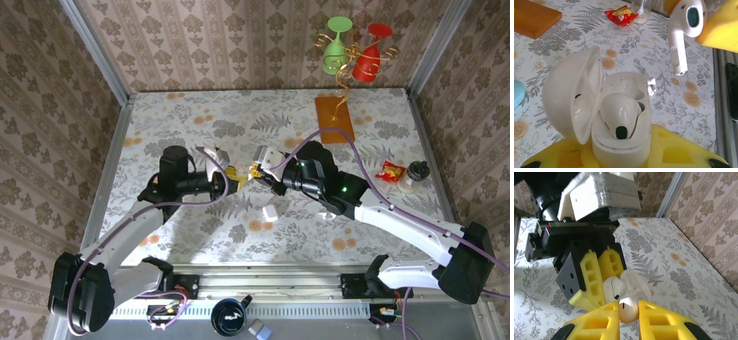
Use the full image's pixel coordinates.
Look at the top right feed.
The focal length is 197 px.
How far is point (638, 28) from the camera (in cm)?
59.4
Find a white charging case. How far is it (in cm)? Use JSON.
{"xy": [624, 146], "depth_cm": 5.8}
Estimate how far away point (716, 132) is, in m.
0.373
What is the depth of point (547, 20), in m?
0.491
